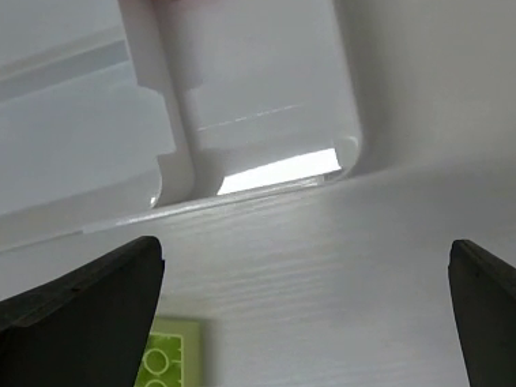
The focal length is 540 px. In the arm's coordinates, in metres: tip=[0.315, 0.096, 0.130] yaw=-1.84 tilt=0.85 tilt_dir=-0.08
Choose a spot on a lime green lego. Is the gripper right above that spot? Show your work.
Lime green lego: at (168, 378)
Going straight down, the gripper lands at: (364, 213)
Offset right in the image ≈ -0.095 m
Offset up in the image ≈ -0.082 m
Image right, in the arm's axes = (cos(yaw), sin(yaw)) = (cos(-1.84), sin(-1.84)) = (-0.266, -0.964)
Image up, in the arm's axes = (-sin(yaw), cos(yaw)) = (0.964, -0.266)
Move = offset right · image right + offset up · image up = -0.095 · (-0.266, -0.964) + (-0.082) · (0.964, -0.266) = (-0.054, 0.113) m
Target = tip + move = (0.315, 0.096) + (-0.054, 0.113) = (0.261, 0.209) m
Length of the move = √((-0.054)² + 0.113²) = 0.125 m
Lined up (within 0.02 m)? 0.125 ≥ 0.02, so no
